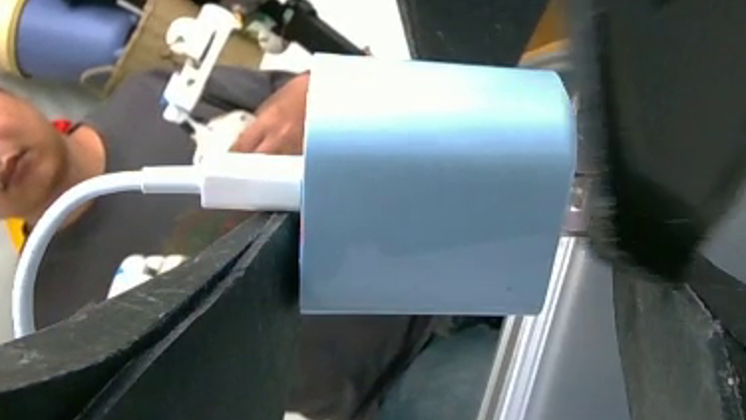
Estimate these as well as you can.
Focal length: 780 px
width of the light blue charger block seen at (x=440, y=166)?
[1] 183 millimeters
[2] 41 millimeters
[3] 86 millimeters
[2]

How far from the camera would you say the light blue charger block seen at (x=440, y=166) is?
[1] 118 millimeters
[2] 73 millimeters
[1]

